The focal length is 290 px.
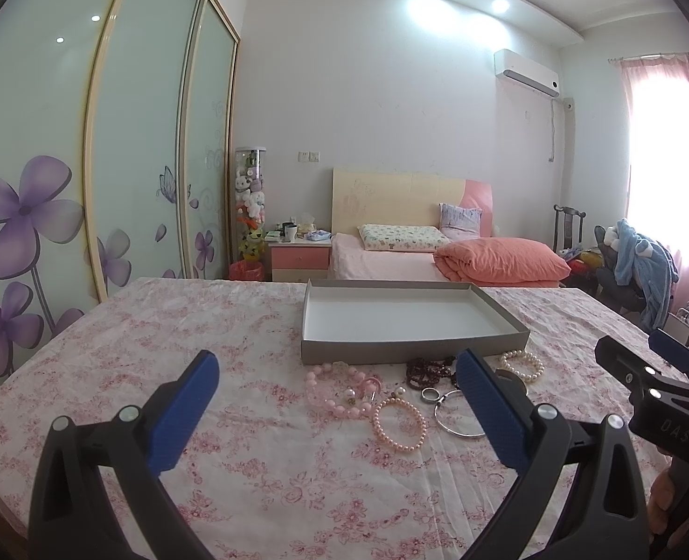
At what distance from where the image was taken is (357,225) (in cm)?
233.2

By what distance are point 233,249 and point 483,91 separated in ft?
9.174

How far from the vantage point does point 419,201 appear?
2.320 m

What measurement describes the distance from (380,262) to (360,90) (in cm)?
150.7

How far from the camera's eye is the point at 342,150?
2199mm

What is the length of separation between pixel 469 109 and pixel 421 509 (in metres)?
2.863

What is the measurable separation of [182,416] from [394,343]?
0.924ft

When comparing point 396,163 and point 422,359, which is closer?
point 422,359

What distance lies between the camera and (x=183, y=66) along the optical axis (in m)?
1.088

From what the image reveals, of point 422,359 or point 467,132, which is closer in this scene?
point 422,359

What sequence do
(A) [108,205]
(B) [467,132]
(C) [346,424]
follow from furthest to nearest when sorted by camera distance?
(B) [467,132], (A) [108,205], (C) [346,424]

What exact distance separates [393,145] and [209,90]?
5.037 feet

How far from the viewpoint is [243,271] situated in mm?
2031

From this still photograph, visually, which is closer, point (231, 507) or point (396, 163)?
point (231, 507)

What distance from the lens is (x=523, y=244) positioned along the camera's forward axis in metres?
1.375

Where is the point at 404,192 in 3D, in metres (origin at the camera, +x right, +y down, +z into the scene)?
(0.502, -0.729, 2.289)

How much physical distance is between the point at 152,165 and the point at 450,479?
1.509 metres

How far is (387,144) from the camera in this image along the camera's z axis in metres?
2.211

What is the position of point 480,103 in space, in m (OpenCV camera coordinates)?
(1.298, -1.659, 2.115)

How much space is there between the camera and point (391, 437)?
235 mm

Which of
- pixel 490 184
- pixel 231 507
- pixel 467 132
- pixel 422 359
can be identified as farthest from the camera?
pixel 490 184

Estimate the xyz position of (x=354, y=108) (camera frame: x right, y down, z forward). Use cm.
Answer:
(9.1, -141.9, 208.4)

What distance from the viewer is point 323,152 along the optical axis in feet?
7.198
